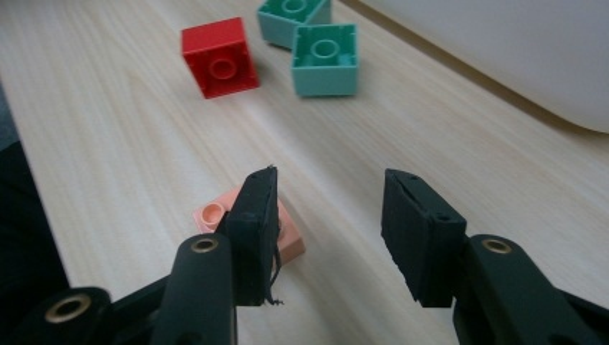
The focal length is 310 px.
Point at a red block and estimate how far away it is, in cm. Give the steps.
Position in the image: (214, 43)
Endpoints: (209, 24), (226, 92)
Size in the image = sqrt((226 - 209)^2 + (92 - 24)^2) = 70 px
Real size: about 3.5 cm
Depth = focal length * real size / size in the image = 310 * 3.5 / 70 = 15.5 cm
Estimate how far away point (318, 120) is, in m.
0.160
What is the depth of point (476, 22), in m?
0.136
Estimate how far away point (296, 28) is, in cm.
16.0
